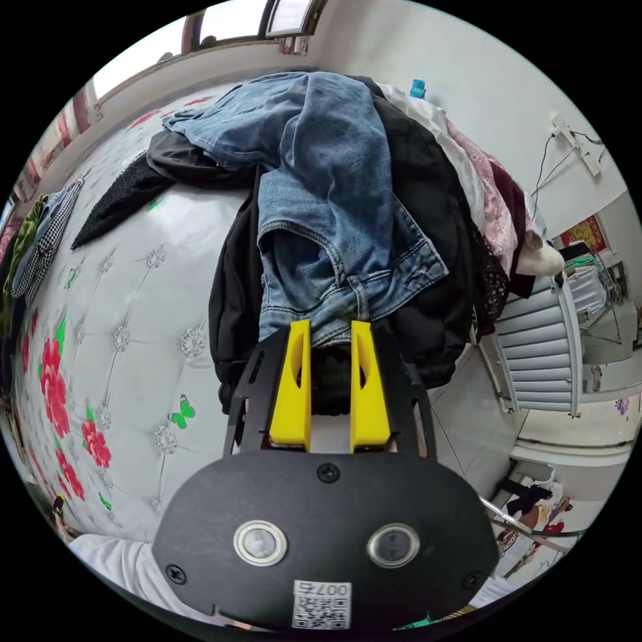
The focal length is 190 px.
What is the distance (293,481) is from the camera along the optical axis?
0.138 feet

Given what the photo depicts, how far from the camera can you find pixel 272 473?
44 millimetres
